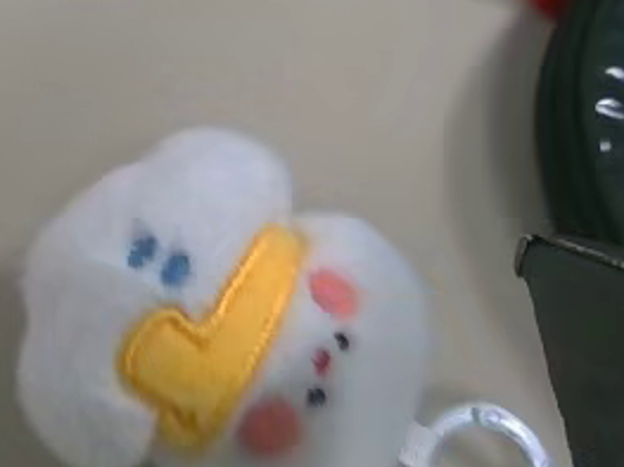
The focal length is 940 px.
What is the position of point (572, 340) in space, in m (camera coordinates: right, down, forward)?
(0.026, 0.011, 0.101)

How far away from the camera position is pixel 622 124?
0.19m

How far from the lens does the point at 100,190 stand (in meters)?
0.14

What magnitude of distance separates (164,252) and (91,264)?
0.01m

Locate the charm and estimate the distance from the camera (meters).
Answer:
(224, 335), 0.133 meters

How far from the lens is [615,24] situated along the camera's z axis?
7.99 inches

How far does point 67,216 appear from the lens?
142 mm

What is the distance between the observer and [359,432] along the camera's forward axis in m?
0.14

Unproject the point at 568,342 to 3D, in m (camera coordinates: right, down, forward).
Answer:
(0.026, 0.011, 0.103)

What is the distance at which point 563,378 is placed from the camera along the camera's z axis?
0.10 meters

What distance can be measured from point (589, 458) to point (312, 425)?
49 mm

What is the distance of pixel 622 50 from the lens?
200 millimetres

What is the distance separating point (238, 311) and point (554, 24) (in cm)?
11.4

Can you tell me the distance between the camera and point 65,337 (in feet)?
0.44
